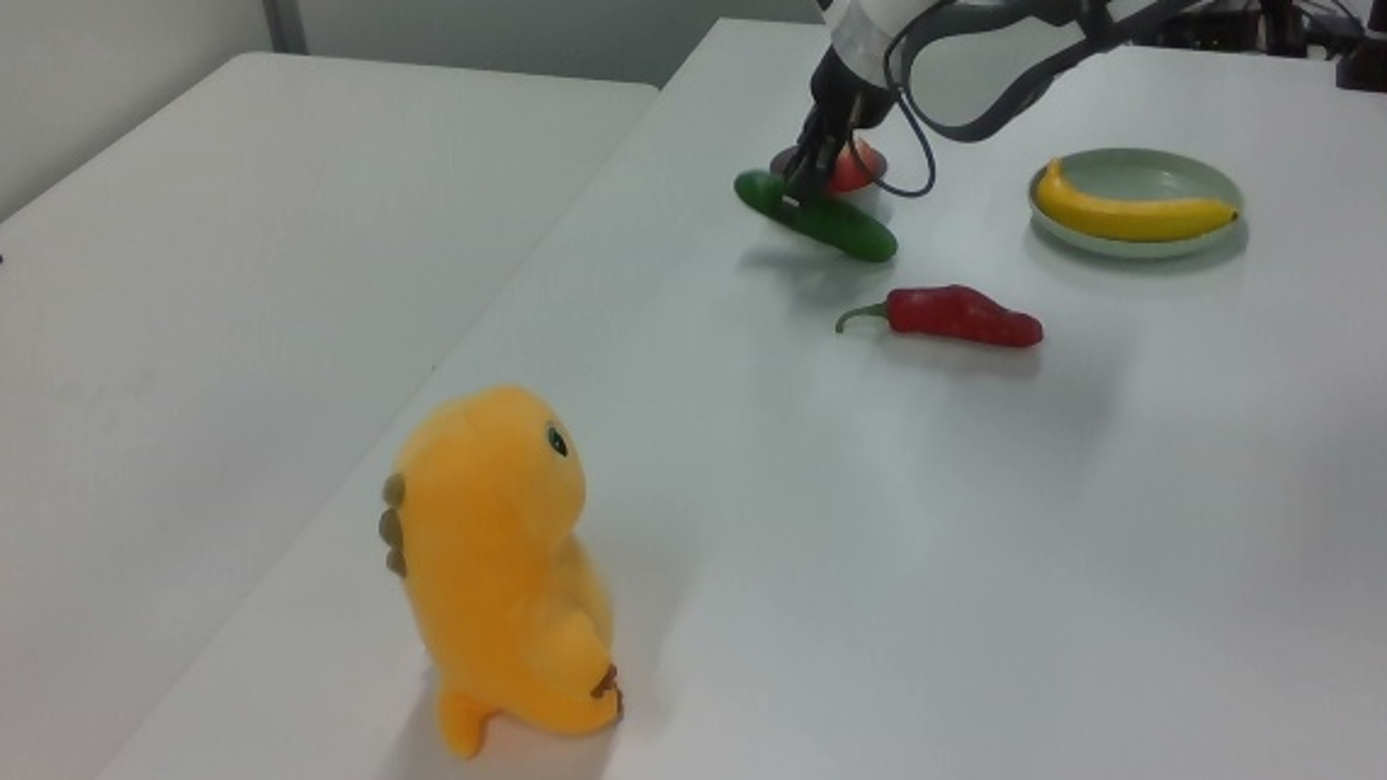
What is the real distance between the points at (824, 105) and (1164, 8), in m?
0.339
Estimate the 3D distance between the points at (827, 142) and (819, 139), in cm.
0.7
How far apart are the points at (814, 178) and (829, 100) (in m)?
0.070
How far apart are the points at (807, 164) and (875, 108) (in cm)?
7.4
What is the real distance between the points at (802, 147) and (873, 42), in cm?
13.9
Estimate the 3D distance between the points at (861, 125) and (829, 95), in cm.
3.8
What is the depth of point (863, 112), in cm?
126.3
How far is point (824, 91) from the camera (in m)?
1.267
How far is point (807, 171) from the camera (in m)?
1.288
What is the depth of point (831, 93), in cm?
126.2
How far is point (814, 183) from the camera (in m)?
1.299
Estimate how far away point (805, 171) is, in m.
1.289
